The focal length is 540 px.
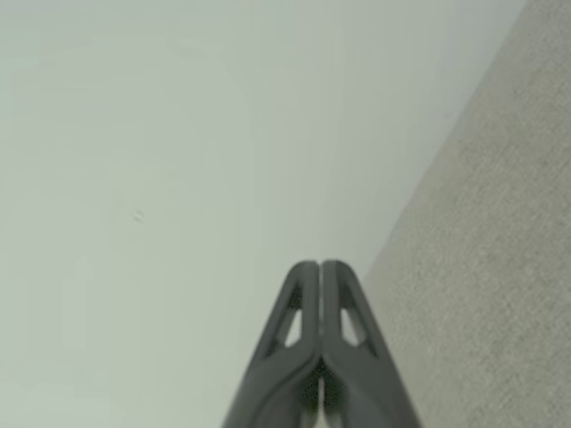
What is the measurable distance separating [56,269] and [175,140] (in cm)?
28.0

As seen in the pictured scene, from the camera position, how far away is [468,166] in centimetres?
34.3

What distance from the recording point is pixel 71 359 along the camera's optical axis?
2.860ft

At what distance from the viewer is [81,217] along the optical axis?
72.7 cm

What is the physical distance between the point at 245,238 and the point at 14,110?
316 millimetres

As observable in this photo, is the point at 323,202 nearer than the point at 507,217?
No

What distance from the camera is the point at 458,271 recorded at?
1.008 ft

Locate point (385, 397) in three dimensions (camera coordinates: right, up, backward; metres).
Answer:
(0.014, -0.025, -0.070)

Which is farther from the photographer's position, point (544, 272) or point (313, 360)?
point (544, 272)

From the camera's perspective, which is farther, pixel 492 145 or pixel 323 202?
pixel 323 202

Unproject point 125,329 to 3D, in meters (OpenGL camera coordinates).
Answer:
(-0.248, -0.178, -0.832)

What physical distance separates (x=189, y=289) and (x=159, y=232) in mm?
104

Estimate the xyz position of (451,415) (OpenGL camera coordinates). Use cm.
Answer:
(8.5, -10.3, -26.3)

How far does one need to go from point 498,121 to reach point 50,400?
0.898m

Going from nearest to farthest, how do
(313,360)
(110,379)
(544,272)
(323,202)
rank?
(313,360) < (544,272) < (323,202) < (110,379)

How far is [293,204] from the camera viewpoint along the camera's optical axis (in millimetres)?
699

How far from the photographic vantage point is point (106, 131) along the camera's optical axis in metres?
0.660

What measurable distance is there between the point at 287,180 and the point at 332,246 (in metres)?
0.114

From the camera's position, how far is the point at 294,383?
74 mm

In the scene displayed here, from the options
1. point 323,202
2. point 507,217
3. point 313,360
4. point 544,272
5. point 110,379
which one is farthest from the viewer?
point 110,379

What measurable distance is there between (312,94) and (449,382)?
41.6cm

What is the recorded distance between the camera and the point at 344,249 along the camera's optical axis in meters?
0.726

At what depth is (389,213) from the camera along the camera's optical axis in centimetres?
69.7
